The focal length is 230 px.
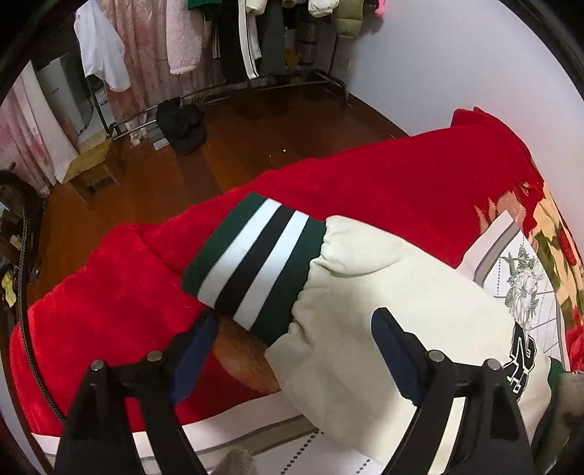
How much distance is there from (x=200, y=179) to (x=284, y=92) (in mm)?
803

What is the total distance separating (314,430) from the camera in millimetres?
125

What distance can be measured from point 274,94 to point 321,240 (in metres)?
1.248

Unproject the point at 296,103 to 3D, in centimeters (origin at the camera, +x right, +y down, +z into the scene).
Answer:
(2.0, -77.2, 102.8)

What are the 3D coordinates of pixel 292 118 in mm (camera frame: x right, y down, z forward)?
(-3, -620, 955)

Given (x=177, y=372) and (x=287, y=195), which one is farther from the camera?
(x=287, y=195)

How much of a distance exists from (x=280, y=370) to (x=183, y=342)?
0.084 meters

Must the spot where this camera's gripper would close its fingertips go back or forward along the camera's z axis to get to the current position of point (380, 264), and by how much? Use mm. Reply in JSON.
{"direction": "forward", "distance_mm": 43}

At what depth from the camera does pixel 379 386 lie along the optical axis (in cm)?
12.7

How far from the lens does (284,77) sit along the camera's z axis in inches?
42.37

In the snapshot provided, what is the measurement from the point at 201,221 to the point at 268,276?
92 millimetres

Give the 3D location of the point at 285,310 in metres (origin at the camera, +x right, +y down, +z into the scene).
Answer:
(-0.005, 0.045, 0.155)

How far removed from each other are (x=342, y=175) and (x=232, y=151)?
0.729m

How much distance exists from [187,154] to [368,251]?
897mm

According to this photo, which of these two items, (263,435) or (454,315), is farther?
(454,315)

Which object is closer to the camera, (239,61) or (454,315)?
(454,315)

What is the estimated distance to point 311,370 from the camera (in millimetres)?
137

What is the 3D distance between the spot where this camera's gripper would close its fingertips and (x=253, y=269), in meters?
0.044

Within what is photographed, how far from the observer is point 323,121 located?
96.9 cm

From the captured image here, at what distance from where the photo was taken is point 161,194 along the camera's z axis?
0.705 metres

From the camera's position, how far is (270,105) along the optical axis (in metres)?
1.007

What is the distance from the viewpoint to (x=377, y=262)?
0.571 feet

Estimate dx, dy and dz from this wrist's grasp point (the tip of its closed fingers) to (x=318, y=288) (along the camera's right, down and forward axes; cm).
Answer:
(1.9, -0.4, 3.2)

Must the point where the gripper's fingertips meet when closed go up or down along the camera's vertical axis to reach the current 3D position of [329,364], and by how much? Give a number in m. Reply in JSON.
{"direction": "down", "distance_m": 0.045}

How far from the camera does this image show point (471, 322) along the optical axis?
16.0 centimetres

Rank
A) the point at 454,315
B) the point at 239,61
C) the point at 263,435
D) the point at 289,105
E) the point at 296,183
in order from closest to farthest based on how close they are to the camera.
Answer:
the point at 263,435 → the point at 454,315 → the point at 296,183 → the point at 239,61 → the point at 289,105

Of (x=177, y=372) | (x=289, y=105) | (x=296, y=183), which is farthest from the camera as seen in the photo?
(x=289, y=105)
